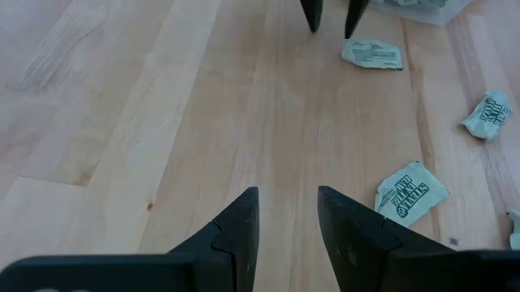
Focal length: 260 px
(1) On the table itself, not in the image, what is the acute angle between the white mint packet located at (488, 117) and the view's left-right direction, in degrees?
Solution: approx. 42 degrees
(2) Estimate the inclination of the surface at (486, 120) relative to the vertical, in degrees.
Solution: approx. 86 degrees
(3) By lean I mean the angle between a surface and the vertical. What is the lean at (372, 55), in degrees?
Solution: approx. 87 degrees
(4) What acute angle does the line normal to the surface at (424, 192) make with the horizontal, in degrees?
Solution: approx. 88 degrees
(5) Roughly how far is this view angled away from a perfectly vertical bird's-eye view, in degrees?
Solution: approx. 27 degrees
